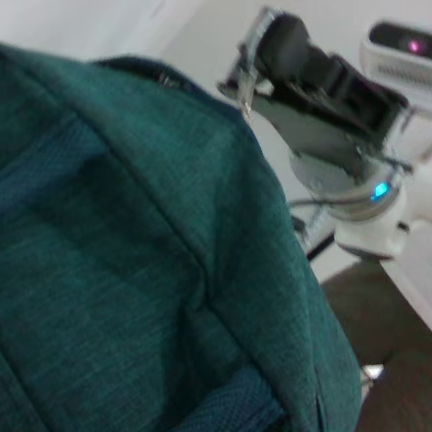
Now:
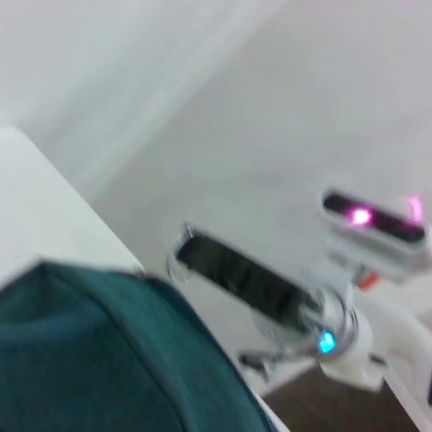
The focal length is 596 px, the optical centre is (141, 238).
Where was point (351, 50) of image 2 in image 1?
out of view
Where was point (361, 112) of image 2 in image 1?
[360, 18]
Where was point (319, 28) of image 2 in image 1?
out of view
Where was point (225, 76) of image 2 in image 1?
out of view
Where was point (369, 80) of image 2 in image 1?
out of view
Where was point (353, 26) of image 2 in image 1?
out of view
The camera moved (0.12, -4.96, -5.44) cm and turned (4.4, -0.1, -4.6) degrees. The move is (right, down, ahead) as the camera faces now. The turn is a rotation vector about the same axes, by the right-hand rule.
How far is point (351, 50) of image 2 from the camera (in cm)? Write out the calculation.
Same point in image 1: out of view, so can't triangulate
Depth: about 148.1 cm
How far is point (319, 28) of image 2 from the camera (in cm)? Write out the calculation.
Same point in image 1: out of view, so can't triangulate
Depth: about 148.4 cm
